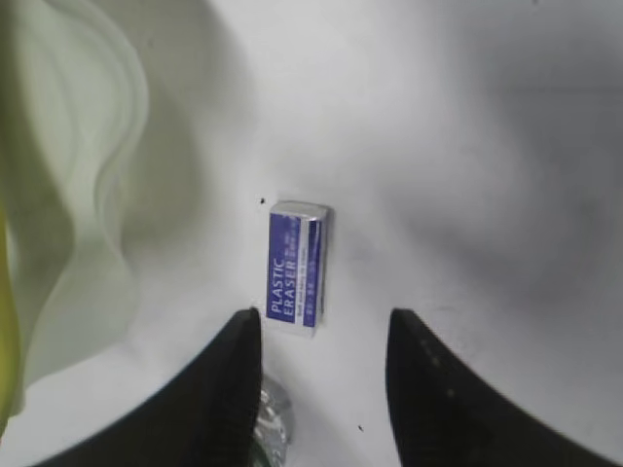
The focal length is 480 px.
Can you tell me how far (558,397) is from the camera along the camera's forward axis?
0.183 m

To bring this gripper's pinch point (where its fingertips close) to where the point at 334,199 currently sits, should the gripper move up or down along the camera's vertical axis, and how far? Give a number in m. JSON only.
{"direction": "up", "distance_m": 0.037}

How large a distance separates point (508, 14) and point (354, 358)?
0.140m

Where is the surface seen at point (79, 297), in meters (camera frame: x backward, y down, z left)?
(-0.228, 0.039, 0.110)

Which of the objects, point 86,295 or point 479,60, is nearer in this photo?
point 479,60

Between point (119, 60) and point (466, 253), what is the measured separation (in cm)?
15.1

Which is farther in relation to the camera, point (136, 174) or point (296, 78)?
point (136, 174)

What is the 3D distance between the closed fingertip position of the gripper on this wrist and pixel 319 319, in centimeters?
7.8

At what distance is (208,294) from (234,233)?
3.2cm

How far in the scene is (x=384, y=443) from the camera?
0.210 m

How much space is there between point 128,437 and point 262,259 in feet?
0.434

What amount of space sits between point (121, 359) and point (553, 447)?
0.215 m

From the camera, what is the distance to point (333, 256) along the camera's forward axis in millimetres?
190

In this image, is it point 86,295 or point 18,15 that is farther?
point 86,295

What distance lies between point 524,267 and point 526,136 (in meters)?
0.046

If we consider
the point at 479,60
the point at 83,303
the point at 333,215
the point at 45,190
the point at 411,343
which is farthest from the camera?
the point at 83,303

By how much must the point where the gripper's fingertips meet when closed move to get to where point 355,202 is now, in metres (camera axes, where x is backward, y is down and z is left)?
(-0.061, -0.036, -0.014)

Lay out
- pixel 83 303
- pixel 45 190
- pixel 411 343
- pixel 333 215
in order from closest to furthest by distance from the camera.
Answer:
pixel 411 343
pixel 333 215
pixel 45 190
pixel 83 303

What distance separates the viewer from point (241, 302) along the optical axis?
0.207m

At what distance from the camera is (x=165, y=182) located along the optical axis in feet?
0.656

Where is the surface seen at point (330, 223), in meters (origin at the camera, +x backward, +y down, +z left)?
(-0.186, 0.003, -0.007)

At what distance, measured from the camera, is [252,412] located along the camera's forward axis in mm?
109

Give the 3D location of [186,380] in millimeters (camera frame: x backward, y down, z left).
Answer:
(-84, 29, 22)

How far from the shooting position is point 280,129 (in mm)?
181

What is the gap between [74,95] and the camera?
0.197 metres

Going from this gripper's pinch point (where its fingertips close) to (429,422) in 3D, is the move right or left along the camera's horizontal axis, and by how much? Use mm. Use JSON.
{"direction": "right", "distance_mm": 18}

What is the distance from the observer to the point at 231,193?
7.62 inches
